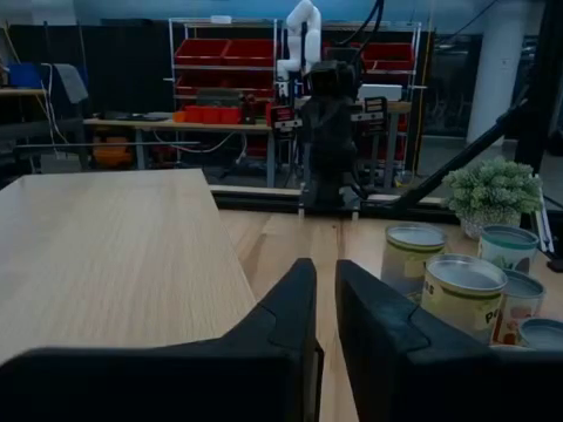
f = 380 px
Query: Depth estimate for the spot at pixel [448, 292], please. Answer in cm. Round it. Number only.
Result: 31
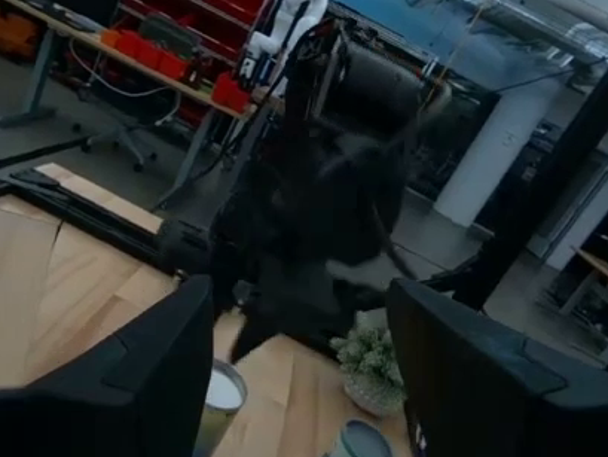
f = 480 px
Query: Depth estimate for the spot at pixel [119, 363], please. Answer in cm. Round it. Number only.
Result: 6
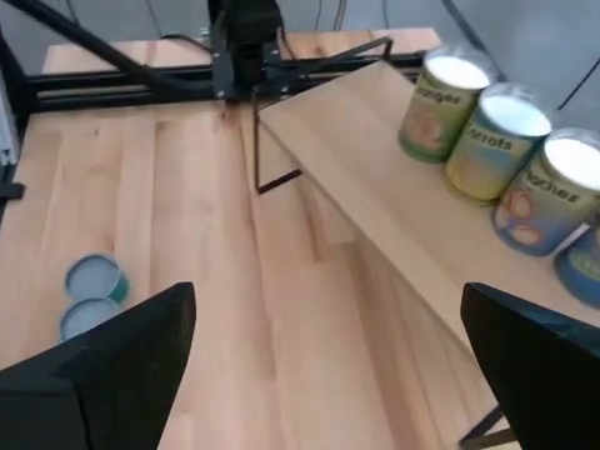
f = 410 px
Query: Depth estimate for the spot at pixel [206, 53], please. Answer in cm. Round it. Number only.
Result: 77
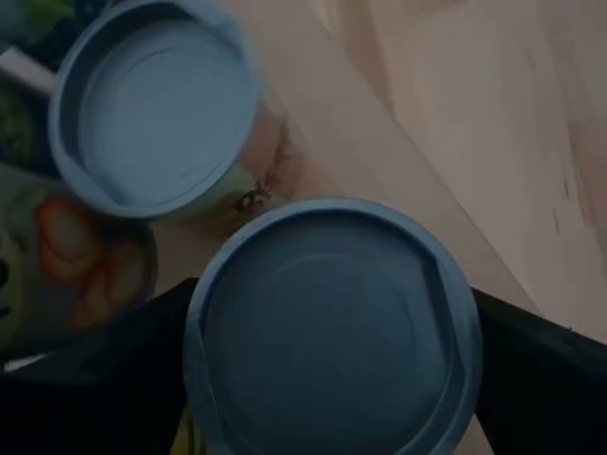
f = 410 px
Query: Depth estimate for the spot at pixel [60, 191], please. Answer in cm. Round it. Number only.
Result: 13
